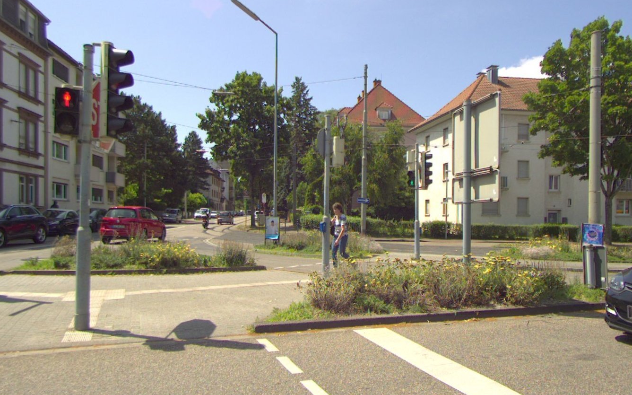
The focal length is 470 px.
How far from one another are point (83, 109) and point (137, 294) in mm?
3109

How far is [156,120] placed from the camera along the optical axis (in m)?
55.6

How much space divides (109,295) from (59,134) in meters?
2.96

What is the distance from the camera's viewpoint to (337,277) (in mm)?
6733

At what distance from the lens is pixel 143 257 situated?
10529 millimetres

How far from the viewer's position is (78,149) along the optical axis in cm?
556

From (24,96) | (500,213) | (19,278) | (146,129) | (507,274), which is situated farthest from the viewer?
(146,129)

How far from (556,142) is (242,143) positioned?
889 inches

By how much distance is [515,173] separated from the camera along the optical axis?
38.0 m

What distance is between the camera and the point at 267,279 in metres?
9.30

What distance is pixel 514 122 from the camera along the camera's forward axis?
3817 cm

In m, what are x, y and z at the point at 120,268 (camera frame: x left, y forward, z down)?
(4.30, 10.14, 1.49)

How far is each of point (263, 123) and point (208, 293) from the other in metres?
33.7

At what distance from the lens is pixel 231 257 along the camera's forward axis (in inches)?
450

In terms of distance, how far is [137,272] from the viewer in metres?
9.89

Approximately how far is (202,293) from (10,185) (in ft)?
83.3

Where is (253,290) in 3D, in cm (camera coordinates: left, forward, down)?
(110, 811, 157)

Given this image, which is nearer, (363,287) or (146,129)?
(363,287)

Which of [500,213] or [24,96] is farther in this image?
[500,213]

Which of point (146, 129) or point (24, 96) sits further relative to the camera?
point (146, 129)

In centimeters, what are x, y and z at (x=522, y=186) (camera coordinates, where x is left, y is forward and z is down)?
(-1684, 3813, -82)

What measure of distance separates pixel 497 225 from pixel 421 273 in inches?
1141

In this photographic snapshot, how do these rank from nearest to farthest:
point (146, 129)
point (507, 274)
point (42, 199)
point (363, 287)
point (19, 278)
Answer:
point (363, 287) < point (507, 274) < point (19, 278) < point (42, 199) < point (146, 129)
